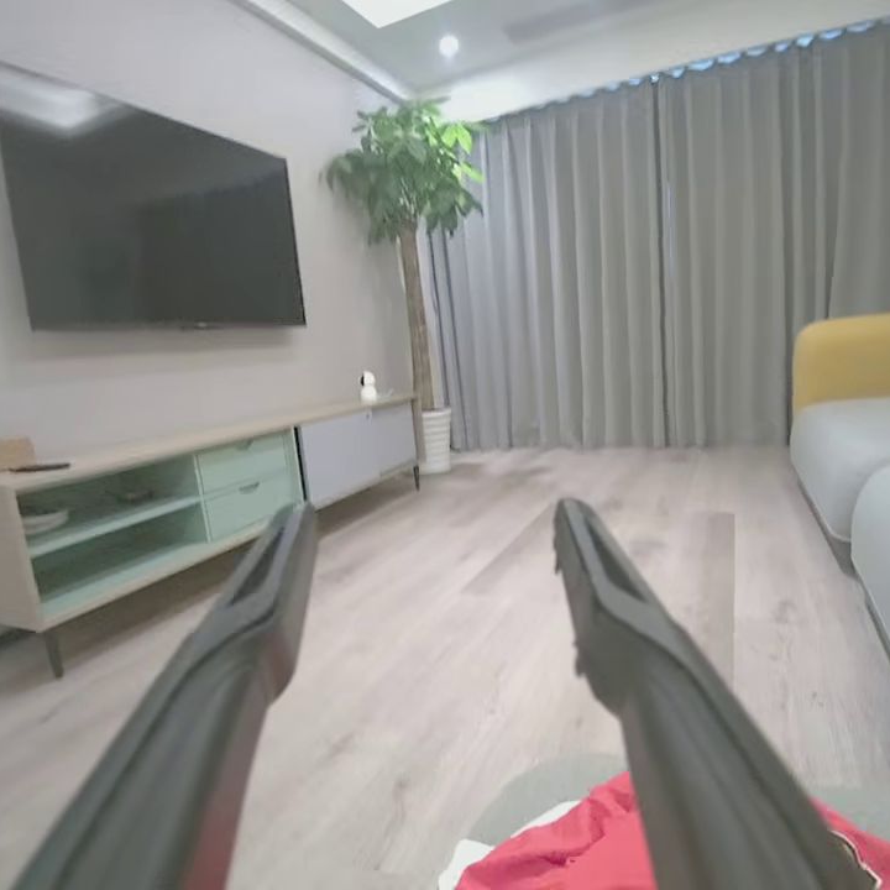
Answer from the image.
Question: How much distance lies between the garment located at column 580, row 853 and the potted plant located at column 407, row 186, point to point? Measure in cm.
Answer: Roughly 319.9 centimeters

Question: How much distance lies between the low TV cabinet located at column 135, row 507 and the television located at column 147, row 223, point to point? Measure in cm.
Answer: Roughly 94.8 centimeters

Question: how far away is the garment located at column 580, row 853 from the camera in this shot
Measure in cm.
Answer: Roughly 31.4 centimeters

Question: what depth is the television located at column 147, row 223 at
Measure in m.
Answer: Roughly 1.971 meters

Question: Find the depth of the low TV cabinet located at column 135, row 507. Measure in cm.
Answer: Roughly 178.9 centimeters

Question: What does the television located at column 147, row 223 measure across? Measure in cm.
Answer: Roughly 71.4 centimeters

